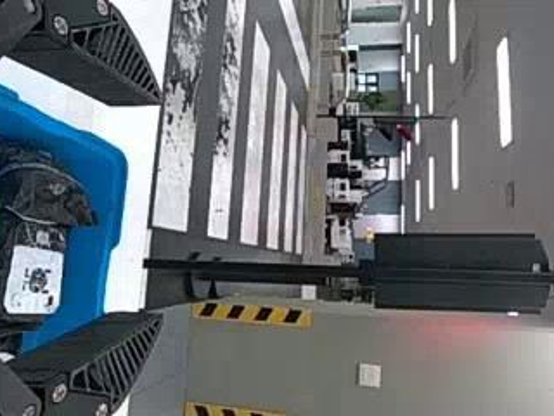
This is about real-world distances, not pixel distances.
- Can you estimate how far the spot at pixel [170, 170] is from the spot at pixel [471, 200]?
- approx. 411.5 cm
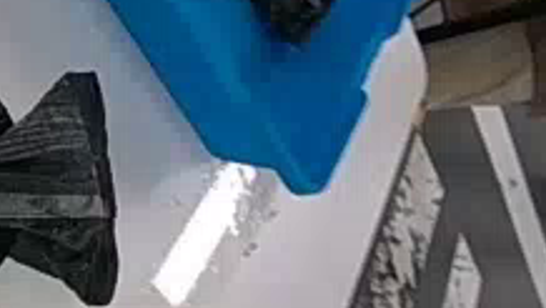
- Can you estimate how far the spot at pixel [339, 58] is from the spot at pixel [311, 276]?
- approx. 17.7 cm
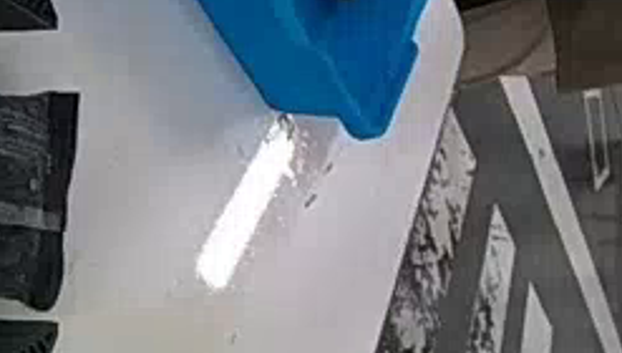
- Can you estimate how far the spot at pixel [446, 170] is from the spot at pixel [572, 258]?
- approx. 257.4 cm
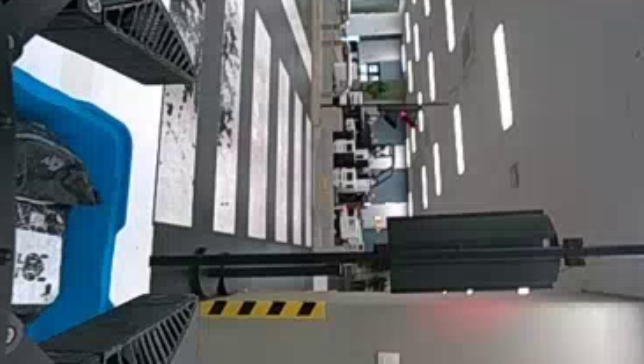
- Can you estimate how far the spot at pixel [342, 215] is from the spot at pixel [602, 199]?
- approx. 571.3 cm
